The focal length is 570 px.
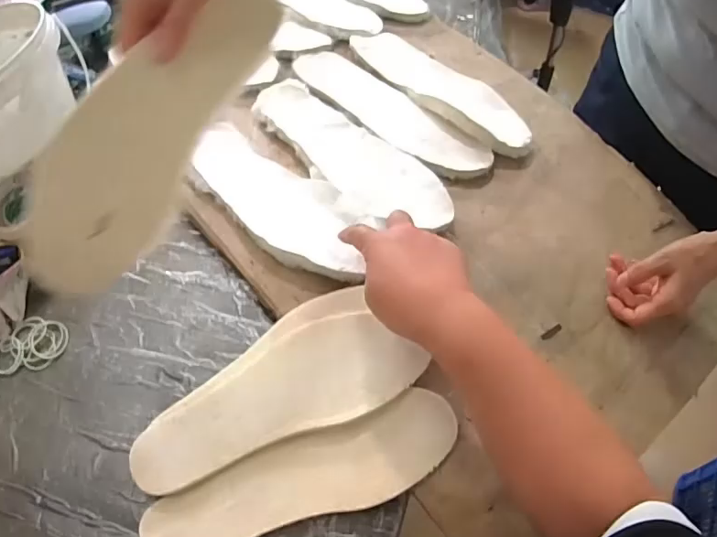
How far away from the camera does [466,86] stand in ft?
2.201

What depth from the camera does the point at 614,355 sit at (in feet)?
1.656

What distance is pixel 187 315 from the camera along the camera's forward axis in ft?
1.719

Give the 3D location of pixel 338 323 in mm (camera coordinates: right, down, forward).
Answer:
(-17, 48, 486)

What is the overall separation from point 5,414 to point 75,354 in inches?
3.72

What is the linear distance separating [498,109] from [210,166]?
1.100 feet

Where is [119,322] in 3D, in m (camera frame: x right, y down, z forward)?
(-0.233, 0.049, 0.517)

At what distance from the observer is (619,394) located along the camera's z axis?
481 mm

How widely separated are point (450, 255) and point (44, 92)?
18.16 inches

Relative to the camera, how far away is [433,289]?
0.393m

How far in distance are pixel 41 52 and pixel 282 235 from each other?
330 millimetres

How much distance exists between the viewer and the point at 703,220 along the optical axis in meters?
0.595

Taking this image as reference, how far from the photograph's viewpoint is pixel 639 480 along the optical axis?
0.324 m

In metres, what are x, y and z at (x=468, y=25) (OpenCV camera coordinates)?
(0.181, -0.377, 0.806)

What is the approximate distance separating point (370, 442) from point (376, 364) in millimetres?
65

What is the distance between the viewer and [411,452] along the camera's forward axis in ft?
1.427

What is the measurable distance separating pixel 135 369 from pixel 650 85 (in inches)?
25.03

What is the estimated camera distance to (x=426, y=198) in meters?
0.567
